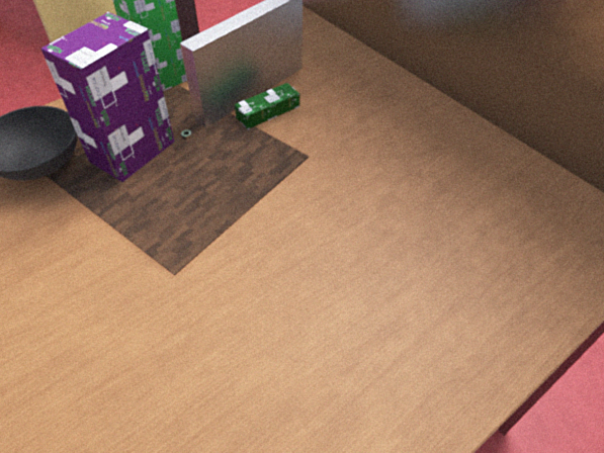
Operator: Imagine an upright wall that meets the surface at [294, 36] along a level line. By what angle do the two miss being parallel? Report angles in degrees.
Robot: 0 deg.
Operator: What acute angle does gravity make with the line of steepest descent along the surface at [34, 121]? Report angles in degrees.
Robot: 30 deg.
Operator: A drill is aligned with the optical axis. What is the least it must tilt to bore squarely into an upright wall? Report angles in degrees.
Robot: 51 deg.
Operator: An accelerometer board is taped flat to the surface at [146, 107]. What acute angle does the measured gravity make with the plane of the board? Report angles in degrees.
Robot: 0 deg.
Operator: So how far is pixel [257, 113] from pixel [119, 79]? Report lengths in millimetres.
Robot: 257 millimetres.
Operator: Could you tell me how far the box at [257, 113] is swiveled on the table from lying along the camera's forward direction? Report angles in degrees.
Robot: 54 deg.
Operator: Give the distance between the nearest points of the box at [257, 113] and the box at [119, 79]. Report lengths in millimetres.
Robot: 123 millimetres.
